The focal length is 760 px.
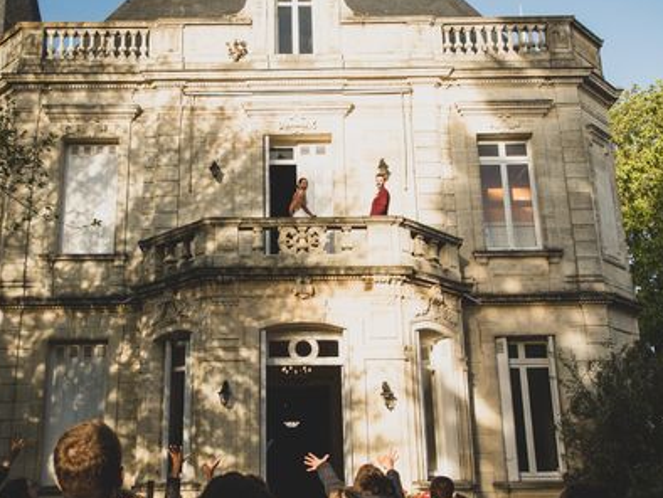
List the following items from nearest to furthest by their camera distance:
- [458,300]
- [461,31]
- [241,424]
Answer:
[241,424]
[458,300]
[461,31]

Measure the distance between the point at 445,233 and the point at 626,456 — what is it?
191 inches

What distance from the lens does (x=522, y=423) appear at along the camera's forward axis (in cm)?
1497

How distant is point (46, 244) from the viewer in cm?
1517

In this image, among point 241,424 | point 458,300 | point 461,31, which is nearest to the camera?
point 241,424

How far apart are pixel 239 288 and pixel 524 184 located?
6961 mm

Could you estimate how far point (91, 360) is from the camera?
1473 centimetres

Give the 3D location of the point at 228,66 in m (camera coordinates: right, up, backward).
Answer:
(-2.22, 3.91, -16.03)

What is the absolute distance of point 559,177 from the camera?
53.0 ft

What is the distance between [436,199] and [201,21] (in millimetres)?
6415

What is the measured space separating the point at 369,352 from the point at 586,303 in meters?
5.19

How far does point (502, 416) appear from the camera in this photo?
582 inches

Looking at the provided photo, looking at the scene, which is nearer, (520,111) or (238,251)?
(238,251)

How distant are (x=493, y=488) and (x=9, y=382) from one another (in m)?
9.39

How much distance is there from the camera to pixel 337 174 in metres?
15.6

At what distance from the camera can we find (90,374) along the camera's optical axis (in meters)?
14.6

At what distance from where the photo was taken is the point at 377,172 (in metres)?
15.5

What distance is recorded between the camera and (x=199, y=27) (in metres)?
16.4

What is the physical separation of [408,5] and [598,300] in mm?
8397

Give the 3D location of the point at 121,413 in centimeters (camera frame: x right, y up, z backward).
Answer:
(-398, -311, -1416)

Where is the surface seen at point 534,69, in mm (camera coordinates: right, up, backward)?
(4322, 3847, -16501)

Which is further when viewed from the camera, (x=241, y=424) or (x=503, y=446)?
(x=503, y=446)
